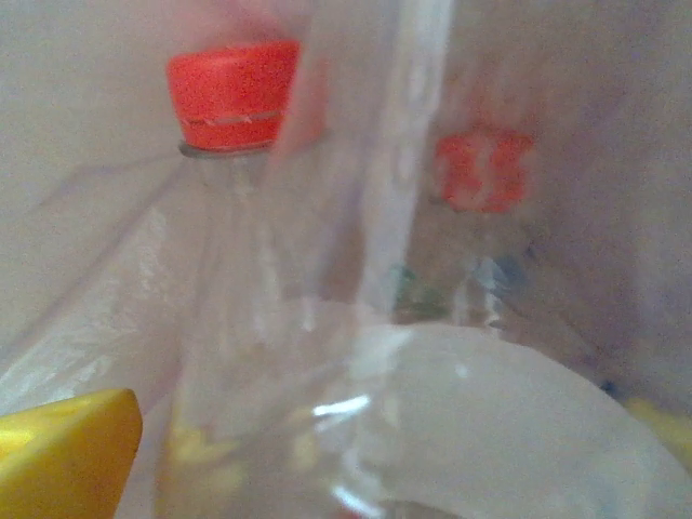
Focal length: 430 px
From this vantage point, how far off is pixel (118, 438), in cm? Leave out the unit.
8.7
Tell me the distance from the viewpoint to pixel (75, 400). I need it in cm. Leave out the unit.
8.4
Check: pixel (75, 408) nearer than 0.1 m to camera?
Yep
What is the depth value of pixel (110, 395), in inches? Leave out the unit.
3.4
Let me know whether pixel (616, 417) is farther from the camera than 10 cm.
Nope
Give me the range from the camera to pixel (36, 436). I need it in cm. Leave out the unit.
7.0
